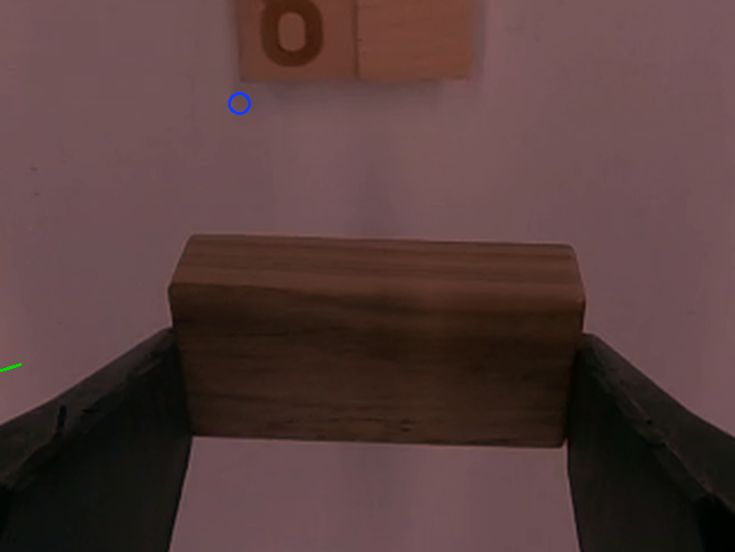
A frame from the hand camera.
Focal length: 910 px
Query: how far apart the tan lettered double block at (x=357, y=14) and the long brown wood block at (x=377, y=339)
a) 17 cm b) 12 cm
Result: b
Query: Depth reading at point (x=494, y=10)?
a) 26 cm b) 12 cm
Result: a
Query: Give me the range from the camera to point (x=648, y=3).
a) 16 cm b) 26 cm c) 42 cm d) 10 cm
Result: b
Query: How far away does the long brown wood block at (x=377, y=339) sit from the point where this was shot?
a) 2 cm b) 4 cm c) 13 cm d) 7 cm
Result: c
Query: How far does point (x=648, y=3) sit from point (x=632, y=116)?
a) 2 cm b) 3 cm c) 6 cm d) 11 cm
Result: b
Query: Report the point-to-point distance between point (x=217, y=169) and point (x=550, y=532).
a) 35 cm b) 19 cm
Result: b
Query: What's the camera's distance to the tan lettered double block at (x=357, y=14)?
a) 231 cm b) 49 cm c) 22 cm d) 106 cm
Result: c
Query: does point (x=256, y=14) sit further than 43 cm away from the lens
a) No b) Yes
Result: a
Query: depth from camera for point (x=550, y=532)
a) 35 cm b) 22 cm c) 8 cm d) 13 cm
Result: a
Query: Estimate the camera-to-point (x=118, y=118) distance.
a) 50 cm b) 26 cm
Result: b
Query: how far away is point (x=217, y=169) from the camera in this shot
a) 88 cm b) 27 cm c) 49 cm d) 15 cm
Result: b
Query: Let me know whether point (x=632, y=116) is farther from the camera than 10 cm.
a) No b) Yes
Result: b
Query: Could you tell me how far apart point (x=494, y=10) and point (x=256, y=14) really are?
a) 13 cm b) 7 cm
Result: b
